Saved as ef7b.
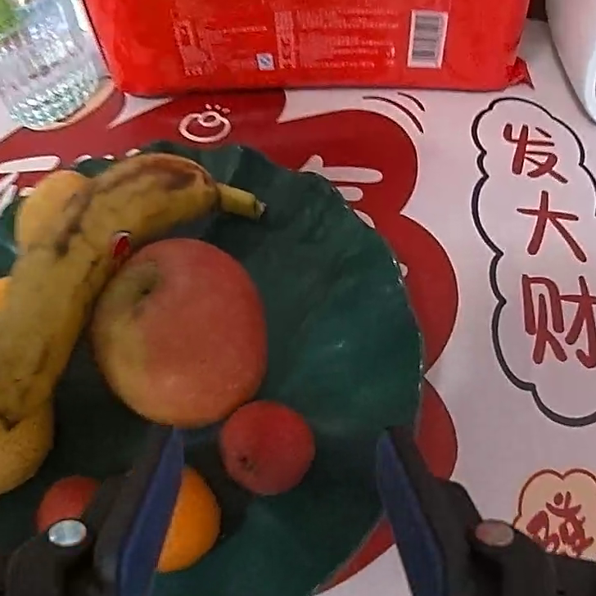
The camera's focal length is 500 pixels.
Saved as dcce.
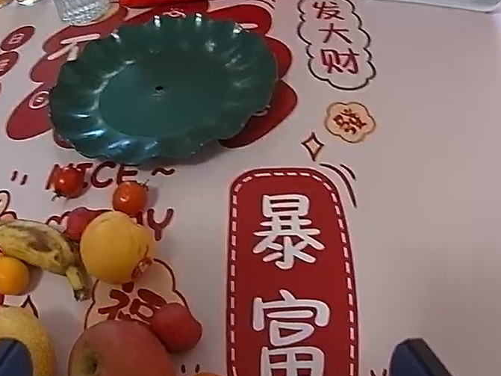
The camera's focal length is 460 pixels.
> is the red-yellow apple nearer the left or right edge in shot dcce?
Left.
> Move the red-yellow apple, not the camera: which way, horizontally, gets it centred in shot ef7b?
Right.
